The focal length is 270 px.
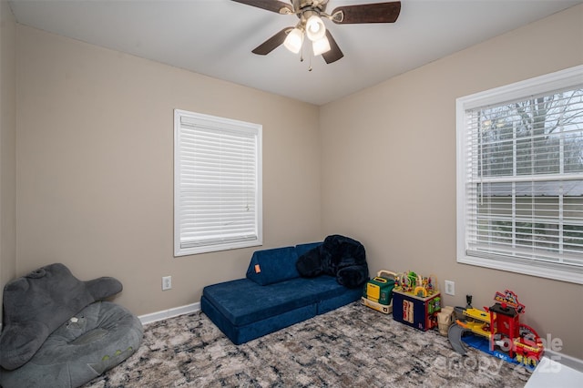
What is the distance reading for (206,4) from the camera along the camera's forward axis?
195 centimetres

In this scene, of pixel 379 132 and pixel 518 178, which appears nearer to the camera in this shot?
pixel 518 178

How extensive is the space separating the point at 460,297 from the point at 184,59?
3587 millimetres

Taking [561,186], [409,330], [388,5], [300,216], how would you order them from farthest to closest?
[300,216]
[409,330]
[561,186]
[388,5]

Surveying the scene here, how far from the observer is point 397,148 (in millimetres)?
3156

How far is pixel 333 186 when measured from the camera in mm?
3969

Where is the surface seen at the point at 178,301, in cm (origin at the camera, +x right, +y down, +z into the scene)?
(-120, 114, 290)

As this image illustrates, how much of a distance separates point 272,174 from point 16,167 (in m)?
2.44

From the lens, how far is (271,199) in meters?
3.65

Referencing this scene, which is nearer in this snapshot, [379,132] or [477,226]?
[477,226]

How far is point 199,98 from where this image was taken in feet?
10.0

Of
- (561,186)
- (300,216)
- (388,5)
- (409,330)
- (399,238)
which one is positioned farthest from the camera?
(300,216)

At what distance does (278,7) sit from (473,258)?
264cm

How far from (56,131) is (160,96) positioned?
3.11 feet

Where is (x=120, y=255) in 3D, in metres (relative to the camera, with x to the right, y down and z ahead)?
(-1.63, 0.59, 2.60)

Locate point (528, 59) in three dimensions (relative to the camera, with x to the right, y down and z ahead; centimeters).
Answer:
(194, -110, 222)

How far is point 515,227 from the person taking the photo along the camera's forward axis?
2.37 m

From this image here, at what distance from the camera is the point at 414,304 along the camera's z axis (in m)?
2.57

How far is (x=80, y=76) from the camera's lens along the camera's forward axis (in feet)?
7.93

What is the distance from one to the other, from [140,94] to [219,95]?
0.83 meters

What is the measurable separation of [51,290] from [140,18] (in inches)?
88.3

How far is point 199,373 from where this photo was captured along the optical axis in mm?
1940

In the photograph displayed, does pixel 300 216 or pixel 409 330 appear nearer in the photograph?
pixel 409 330
